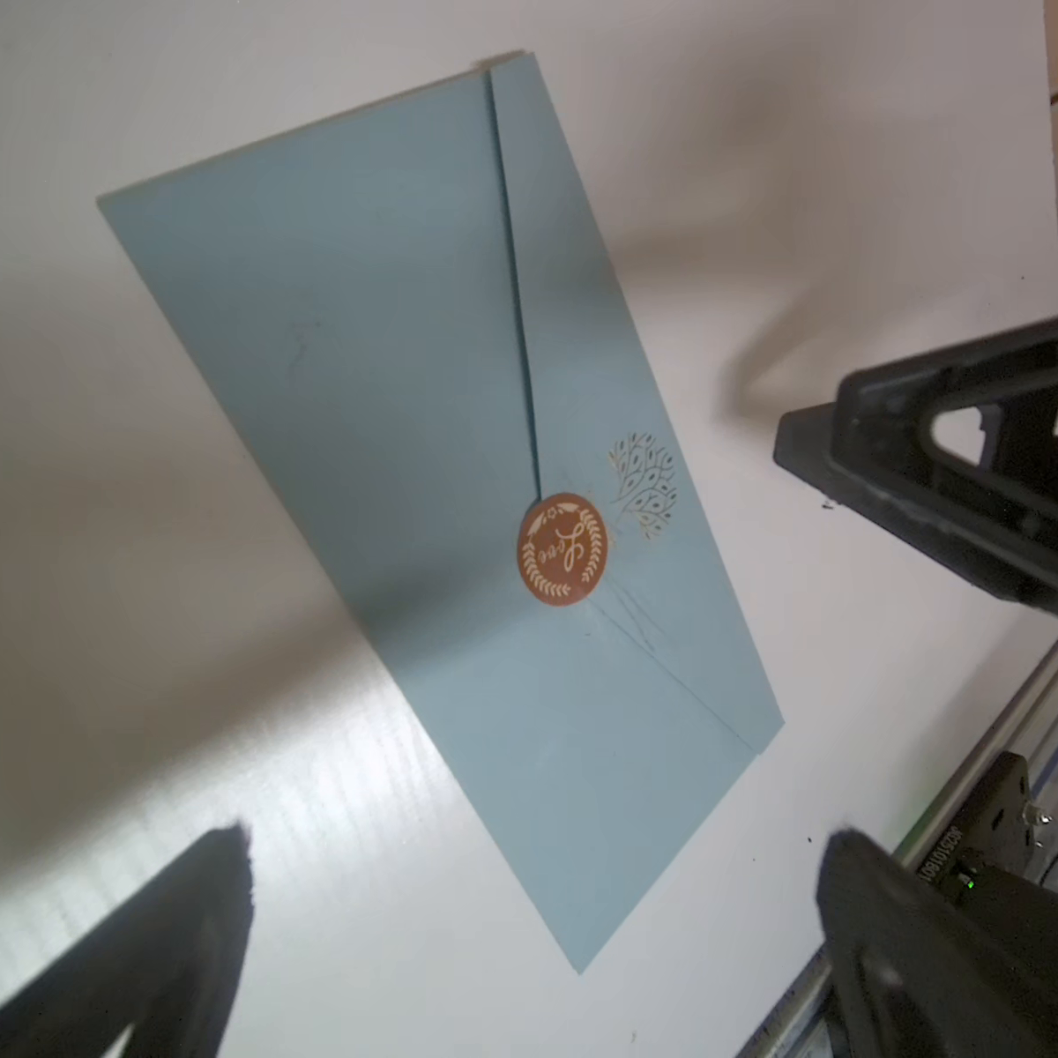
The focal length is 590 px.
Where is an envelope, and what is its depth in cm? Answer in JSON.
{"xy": [376, 273], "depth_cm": 13.5}
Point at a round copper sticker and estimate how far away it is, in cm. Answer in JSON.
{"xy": [565, 541], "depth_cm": 16.8}
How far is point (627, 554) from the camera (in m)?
0.180
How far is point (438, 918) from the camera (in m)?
0.153
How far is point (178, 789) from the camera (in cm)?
12.0
